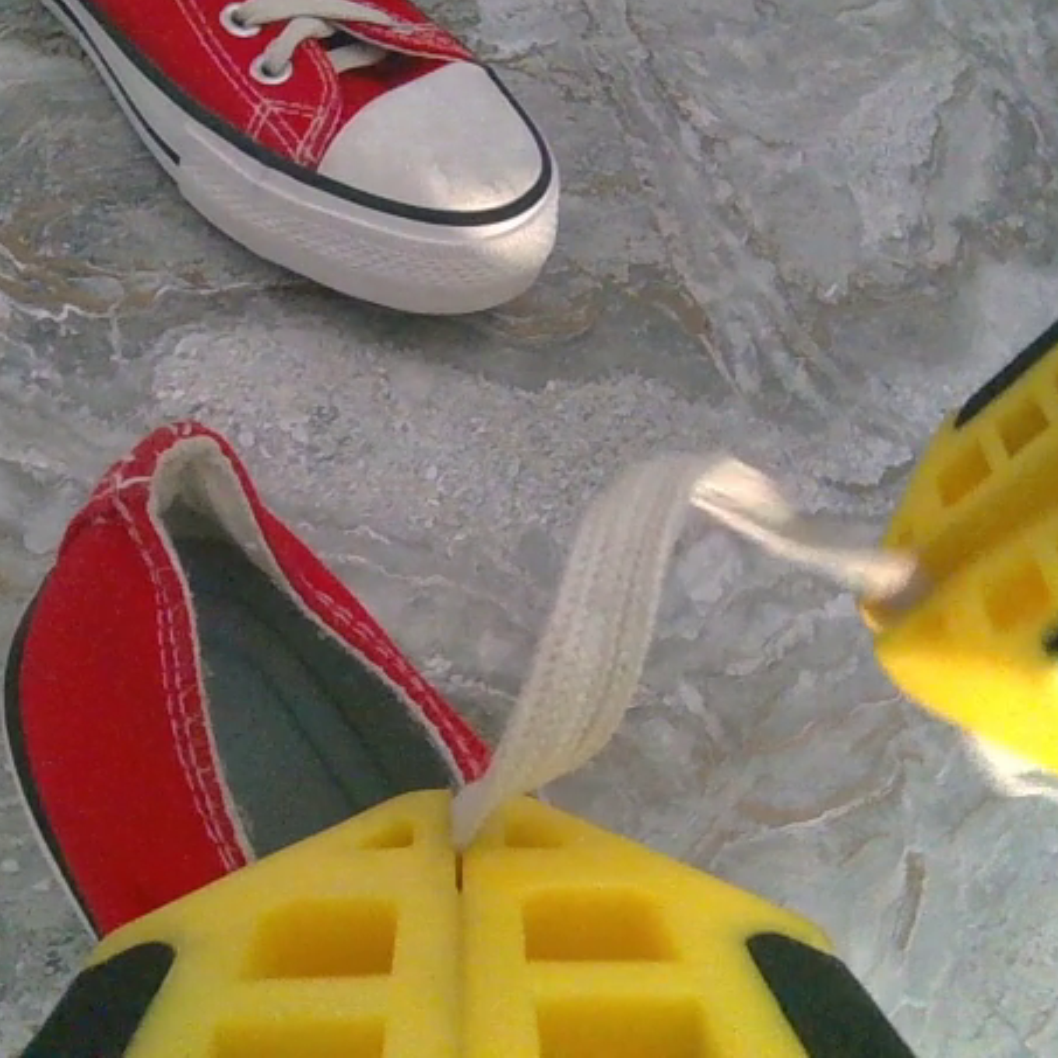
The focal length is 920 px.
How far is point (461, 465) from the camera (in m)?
0.232
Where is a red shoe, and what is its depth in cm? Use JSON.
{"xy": [209, 706], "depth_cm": 13.5}
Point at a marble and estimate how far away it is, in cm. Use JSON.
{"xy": [853, 159], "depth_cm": 34.5}
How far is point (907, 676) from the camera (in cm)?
14.4
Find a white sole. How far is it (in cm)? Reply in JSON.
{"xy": [370, 253], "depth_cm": 21.4}
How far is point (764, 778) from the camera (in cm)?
22.2
